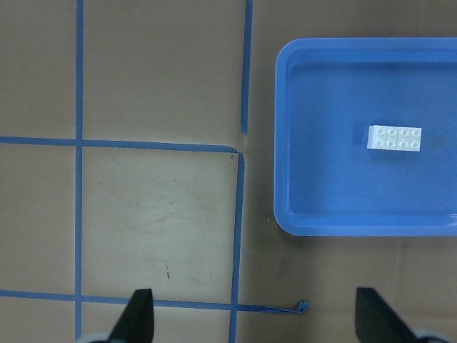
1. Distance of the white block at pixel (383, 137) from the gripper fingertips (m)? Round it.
0.37 m
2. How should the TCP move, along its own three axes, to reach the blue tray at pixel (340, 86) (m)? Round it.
right: 0.14 m, up: 0.14 m and forward: 0.33 m
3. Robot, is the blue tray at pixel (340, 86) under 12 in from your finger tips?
no
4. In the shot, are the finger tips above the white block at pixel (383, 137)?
no
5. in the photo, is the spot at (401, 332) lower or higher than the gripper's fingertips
lower
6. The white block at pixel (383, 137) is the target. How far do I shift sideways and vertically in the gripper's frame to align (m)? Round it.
right: 0.19 m and up: 0.07 m
